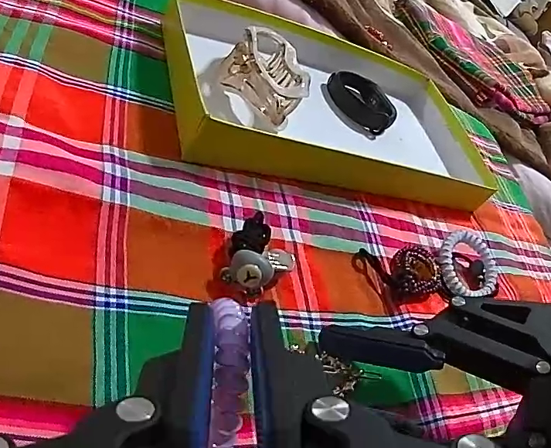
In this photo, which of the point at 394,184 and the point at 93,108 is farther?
the point at 394,184

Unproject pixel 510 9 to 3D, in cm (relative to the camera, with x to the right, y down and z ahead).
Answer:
(132.5, -114.1, 220.2)

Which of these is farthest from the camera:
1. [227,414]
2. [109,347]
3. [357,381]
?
[357,381]

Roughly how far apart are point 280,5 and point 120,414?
0.527m

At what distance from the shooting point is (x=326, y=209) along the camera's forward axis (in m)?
0.293

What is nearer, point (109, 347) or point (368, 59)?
point (109, 347)

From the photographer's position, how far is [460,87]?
76.8cm

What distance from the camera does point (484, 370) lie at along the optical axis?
0.650 ft

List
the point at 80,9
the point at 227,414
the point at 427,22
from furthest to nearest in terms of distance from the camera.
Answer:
the point at 427,22
the point at 80,9
the point at 227,414

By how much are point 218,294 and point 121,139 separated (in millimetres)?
99

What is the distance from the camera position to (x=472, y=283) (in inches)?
13.20

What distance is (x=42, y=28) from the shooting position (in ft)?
0.847

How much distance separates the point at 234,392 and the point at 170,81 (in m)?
0.226

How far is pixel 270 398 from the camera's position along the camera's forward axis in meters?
0.085

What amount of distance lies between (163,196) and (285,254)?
0.067 meters

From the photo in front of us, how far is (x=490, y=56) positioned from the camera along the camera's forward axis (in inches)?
39.88

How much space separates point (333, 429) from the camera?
75 millimetres

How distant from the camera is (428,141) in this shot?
43.6 centimetres

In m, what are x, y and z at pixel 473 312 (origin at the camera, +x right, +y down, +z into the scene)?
(0.097, 0.044, 0.217)

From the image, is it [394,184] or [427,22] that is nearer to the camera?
[394,184]

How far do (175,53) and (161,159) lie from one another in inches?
3.35

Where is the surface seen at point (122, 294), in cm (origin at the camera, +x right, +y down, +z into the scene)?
(-6.4, 3.0, 19.1)
